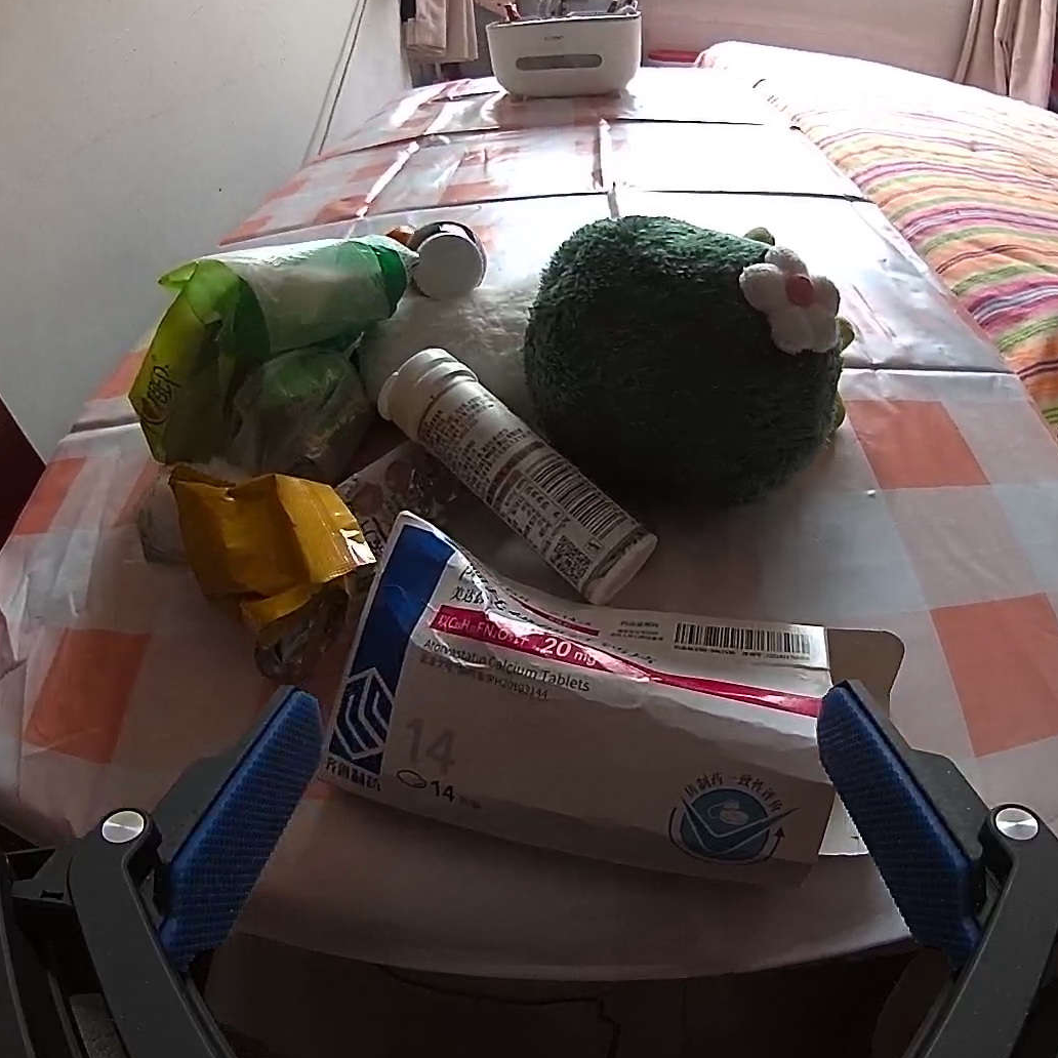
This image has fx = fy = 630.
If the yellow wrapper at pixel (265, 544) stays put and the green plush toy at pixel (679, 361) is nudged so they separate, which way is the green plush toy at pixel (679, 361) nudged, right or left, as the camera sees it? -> Right
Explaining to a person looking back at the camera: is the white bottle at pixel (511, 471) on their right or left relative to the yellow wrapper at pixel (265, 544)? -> Left
